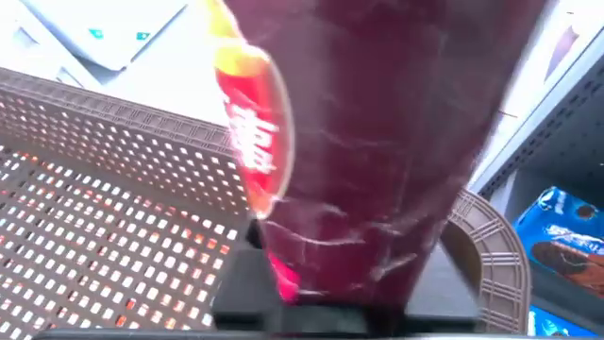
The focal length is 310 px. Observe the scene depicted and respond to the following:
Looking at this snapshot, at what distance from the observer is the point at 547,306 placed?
1.217ft
